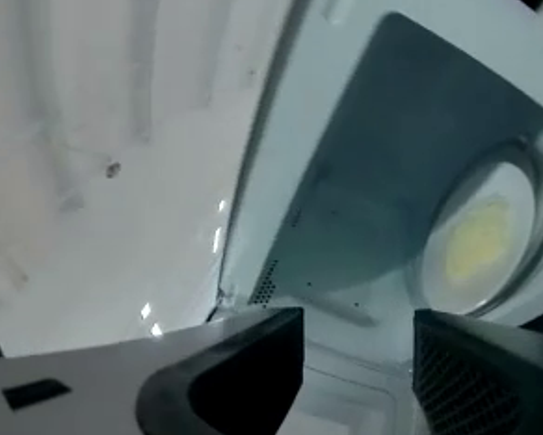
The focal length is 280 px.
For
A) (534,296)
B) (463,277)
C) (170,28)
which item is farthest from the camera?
(170,28)

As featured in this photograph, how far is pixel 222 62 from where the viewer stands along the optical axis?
4.587 metres

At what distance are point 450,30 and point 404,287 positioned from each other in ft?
1.073

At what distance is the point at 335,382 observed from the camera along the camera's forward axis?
0.277m

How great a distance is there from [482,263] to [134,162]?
15.587ft

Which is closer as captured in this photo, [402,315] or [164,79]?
[402,315]

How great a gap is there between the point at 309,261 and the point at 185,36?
4448mm

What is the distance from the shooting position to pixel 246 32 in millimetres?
4509

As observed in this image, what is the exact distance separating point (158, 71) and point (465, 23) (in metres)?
4.525

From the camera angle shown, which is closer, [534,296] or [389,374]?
[534,296]

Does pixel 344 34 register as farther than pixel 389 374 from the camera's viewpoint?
No

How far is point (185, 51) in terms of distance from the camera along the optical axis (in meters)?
3.869

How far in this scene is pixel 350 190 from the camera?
42.8 cm

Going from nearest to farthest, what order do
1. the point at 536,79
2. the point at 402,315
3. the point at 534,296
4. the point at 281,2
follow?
the point at 536,79
the point at 534,296
the point at 402,315
the point at 281,2

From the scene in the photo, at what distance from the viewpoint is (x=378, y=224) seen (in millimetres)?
401

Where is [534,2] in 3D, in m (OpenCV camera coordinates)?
(0.081, -0.069, 0.048)

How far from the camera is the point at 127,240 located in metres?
3.918

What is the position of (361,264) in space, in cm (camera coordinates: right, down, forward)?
(11.6, 6.5, 36.0)

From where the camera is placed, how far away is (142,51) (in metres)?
3.315

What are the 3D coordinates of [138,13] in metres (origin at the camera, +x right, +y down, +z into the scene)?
(-1.735, -2.299, 2.875)

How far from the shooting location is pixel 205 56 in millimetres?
4238

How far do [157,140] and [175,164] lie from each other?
0.533 m

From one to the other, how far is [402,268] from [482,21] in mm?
342
